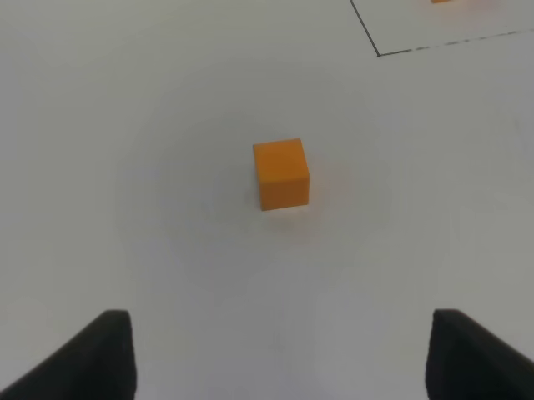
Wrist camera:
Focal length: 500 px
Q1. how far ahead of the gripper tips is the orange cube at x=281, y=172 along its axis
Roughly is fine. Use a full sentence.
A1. The fingertips would draw level with the orange cube at x=281, y=172 after a forward move of 25 cm.

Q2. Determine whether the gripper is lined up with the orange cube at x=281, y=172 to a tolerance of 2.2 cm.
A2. no

